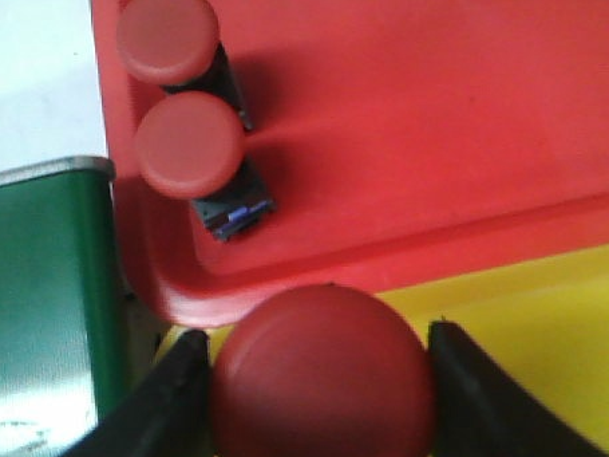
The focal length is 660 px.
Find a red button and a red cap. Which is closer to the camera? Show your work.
Red button: at (321, 401), depth ≈ 9.7 cm
Red cap: at (169, 24), depth ≈ 24.1 cm
Compare the depths: 9.7 < 24.1
Closer to the camera: red button
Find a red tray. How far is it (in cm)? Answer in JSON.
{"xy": [490, 79], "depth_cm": 30.5}
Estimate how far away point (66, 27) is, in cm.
33.3
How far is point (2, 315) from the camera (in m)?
0.23
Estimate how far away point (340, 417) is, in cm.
9.6
